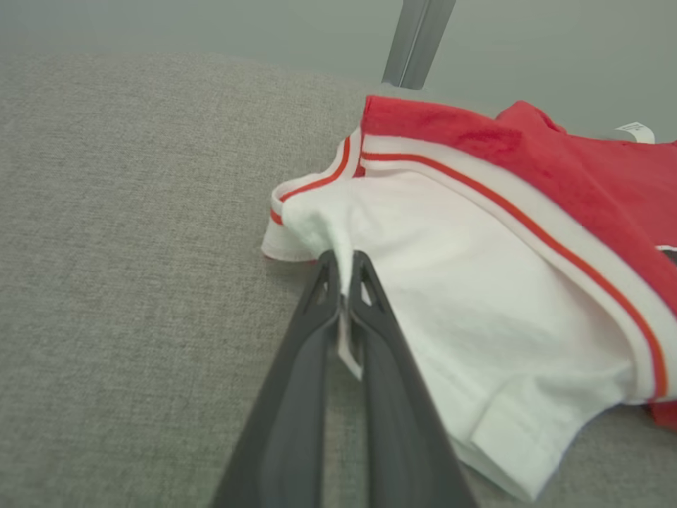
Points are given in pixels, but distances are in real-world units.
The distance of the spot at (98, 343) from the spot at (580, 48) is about 715 mm.
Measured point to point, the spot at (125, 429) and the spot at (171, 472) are 19 mm apart.
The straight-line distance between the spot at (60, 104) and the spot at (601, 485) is 305 mm.
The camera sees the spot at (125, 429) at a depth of 100 mm.
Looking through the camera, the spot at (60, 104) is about 186 mm away.
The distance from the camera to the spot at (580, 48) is 526 mm.
